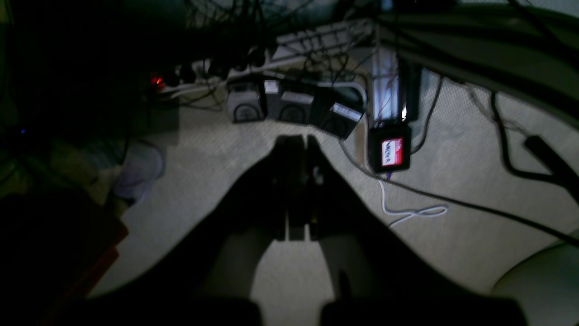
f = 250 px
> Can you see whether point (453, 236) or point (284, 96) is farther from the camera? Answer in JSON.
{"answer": "point (453, 236)"}
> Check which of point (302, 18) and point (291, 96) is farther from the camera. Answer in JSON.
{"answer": "point (291, 96)"}
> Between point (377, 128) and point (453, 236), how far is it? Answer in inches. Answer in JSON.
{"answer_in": 25}
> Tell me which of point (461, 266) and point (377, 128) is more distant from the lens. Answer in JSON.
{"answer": "point (461, 266)"}
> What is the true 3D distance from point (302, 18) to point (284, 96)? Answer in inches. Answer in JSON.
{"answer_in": 7}
